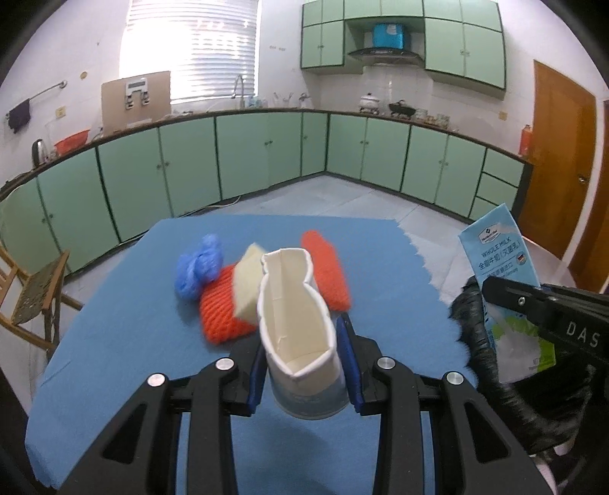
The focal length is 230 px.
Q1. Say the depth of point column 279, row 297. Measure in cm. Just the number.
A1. 10.1

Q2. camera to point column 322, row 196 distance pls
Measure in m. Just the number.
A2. 1.970

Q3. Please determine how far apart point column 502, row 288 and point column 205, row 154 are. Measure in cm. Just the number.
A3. 172.1

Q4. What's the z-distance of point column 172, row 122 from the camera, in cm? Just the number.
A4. 112.7

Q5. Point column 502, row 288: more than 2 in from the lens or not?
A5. yes

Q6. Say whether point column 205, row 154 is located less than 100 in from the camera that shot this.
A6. yes

